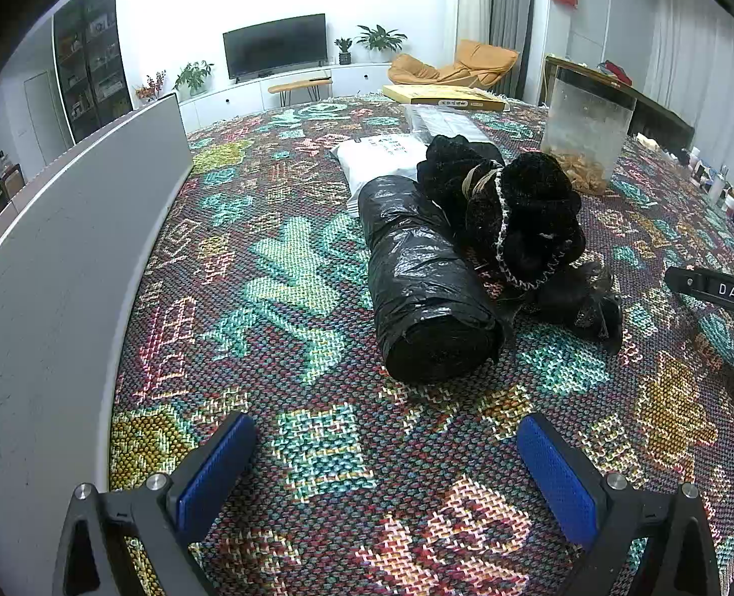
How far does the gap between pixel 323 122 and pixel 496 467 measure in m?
0.423

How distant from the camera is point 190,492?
5.9 cm

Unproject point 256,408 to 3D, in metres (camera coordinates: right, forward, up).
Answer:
(-0.045, 0.114, -0.044)

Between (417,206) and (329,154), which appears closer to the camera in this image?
(417,206)

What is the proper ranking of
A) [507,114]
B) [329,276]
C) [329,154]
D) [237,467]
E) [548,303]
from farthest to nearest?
1. [507,114]
2. [329,154]
3. [329,276]
4. [548,303]
5. [237,467]

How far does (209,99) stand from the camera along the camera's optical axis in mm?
2020

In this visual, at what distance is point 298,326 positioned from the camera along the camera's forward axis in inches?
5.52

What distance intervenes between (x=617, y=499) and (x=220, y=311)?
0.179 metres

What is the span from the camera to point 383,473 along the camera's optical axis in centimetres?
9.5

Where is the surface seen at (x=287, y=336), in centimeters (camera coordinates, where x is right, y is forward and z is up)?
(-3.6, 13.8, -1.7)

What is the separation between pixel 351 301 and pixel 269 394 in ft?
0.196

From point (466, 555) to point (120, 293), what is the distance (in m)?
0.217

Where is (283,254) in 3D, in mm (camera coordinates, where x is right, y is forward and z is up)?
(-49, 176, 26)

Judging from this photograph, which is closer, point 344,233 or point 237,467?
point 237,467

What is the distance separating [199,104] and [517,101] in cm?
265.1

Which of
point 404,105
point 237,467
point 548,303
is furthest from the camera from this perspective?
point 404,105

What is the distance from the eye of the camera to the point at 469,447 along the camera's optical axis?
3.92 inches

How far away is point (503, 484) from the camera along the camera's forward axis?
88 millimetres

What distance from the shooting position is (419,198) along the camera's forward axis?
5.64 inches

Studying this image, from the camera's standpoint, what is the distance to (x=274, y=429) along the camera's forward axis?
108mm

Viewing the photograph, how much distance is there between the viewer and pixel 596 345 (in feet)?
0.414

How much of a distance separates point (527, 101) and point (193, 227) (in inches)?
108.40

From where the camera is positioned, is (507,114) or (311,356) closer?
(311,356)
